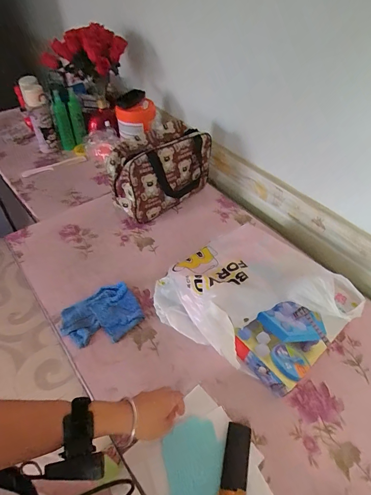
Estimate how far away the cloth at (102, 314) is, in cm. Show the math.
Opposite edges: (62, 335), (133, 294)
True size ≈ 17.5 cm
Size in pixels = sqrt((133 - 62)^2 + (335 - 294)^2) = 82 px
Focal length ≈ 320 px
Distance = focal length * true size / size in pixels = 320 * 17.5 / 82 = 68.3 cm
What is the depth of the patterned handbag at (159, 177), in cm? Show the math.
Opposite edges: (111, 187), (211, 146)
True size ≈ 30.4 cm
Size in pixels = sqrt((211 - 111)^2 + (187 - 146)^2) = 108 px
Distance = focal length * true size / size in pixels = 320 * 30.4 / 108 = 90.1 cm
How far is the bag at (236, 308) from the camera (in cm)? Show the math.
Opposite edges: (180, 261), (325, 350)
True size ≈ 35.0 cm
Size in pixels = sqrt((325 - 180)^2 + (350 - 261)^2) = 170 px
Distance = focal length * true size / size in pixels = 320 * 35.0 / 170 = 65.9 cm
